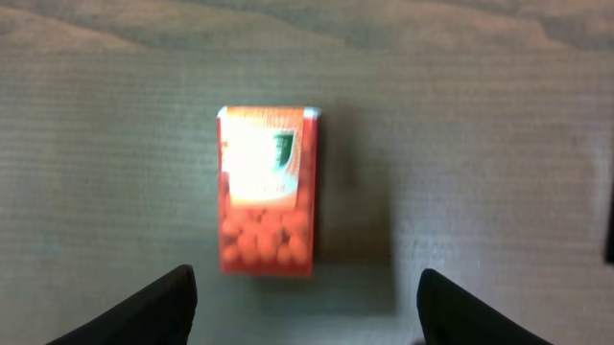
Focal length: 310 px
the orange plastic mint box at x=267, y=134 sideways correction: 15 millimetres left
Cam view up-or-down from the tool axis for the orange plastic mint box at x=267, y=134: up
end effector advance needed to reach the orange plastic mint box at x=267, y=134: 39 millimetres
